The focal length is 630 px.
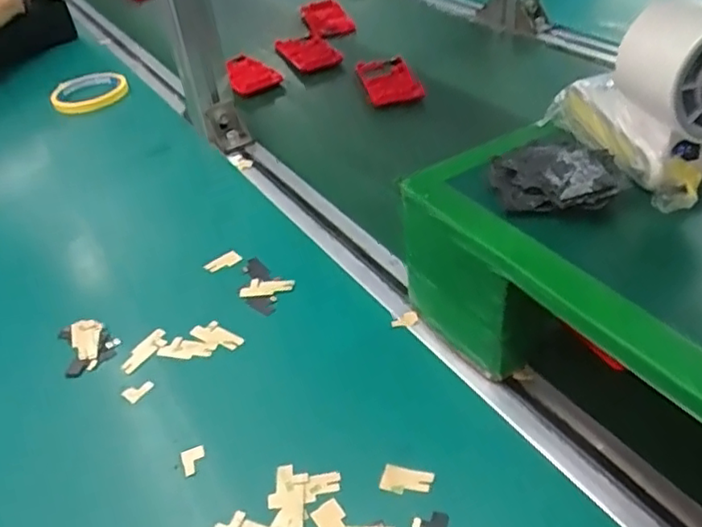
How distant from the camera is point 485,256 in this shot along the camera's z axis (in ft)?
1.081

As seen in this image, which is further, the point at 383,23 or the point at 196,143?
the point at 383,23

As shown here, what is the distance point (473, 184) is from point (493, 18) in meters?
0.537

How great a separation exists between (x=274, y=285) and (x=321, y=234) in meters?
0.072

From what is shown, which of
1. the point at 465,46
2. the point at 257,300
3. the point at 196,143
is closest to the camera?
the point at 257,300

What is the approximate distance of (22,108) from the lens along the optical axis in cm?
82.8

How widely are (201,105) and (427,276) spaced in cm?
36.8

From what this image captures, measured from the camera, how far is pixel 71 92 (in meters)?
0.785

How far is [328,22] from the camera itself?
0.877 m

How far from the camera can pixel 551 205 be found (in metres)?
0.335

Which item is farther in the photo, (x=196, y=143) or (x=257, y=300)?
(x=196, y=143)

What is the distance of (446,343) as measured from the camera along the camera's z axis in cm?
42.0

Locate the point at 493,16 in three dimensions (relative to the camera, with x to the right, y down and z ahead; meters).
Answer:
(0.187, -0.324, 0.822)

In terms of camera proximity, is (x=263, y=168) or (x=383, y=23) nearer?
(x=263, y=168)

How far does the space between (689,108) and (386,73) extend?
46.5cm

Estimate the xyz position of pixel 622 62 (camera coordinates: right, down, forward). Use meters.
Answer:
(0.146, -0.108, 0.335)

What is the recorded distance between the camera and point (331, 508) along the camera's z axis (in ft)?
1.102

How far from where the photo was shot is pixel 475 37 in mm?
854

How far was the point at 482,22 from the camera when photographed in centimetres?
83.9

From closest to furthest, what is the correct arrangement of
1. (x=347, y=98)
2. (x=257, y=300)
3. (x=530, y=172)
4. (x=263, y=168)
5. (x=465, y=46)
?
(x=530, y=172)
(x=257, y=300)
(x=263, y=168)
(x=347, y=98)
(x=465, y=46)

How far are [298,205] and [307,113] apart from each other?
0.718 ft

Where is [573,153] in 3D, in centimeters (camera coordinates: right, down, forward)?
(12.4, -6.1, 34.8)

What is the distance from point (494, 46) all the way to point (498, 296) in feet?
1.947
